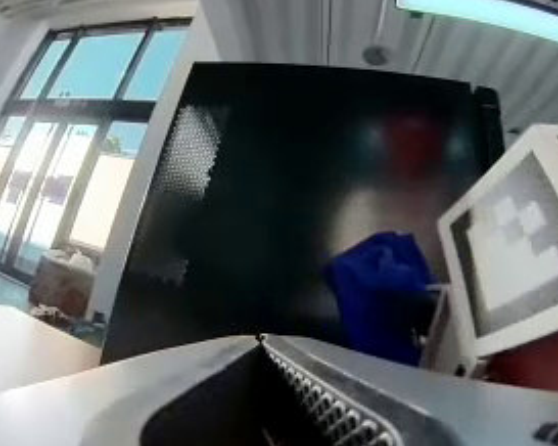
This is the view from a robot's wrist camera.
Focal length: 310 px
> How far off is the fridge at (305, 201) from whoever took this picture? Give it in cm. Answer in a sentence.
It's about 29.8 centimeters away.
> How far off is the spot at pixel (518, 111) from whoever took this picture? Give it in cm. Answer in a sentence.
It's about 255.0 centimeters away.
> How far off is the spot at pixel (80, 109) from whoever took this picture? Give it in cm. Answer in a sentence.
It's about 389.7 centimeters away.
